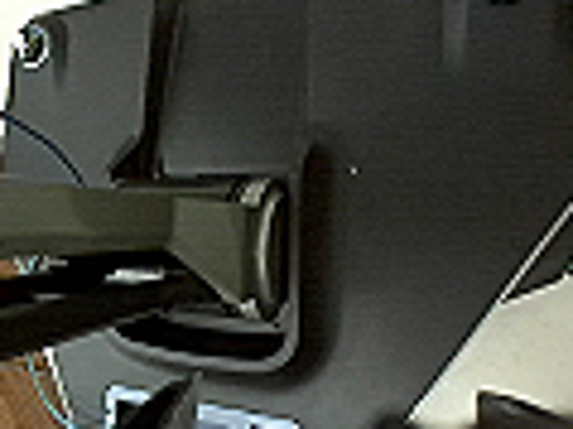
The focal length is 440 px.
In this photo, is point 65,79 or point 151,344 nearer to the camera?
point 151,344

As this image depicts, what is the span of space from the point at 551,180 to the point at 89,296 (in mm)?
345

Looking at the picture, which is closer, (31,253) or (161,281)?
(31,253)

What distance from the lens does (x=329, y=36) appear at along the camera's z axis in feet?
1.361

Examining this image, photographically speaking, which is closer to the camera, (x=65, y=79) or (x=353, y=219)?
(x=353, y=219)

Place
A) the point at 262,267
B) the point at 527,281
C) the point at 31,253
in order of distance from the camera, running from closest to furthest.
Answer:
the point at 31,253
the point at 262,267
the point at 527,281

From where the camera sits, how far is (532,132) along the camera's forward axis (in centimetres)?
36.1

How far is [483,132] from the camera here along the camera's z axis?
37.1cm

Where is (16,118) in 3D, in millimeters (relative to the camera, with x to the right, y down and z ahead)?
(-340, -122, 534)

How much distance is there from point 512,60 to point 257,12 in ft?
0.895

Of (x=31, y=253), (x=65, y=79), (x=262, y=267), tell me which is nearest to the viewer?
(x=31, y=253)

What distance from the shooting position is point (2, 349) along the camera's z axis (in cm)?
17.9

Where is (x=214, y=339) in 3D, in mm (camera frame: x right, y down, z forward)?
(-71, 123, 424)

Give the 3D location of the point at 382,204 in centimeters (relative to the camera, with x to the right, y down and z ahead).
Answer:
(8.4, -0.8, 38.4)

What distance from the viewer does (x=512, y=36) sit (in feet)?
1.213

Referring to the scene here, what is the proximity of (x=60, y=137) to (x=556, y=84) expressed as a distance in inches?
20.26

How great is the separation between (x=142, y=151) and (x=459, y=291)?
35.1 cm

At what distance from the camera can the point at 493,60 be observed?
37.3 centimetres

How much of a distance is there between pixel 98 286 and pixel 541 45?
38.1 cm

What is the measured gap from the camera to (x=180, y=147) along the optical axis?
494mm

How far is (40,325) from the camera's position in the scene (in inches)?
7.66

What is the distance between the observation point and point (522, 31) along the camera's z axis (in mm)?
368

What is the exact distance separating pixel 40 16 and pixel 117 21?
0.115 metres
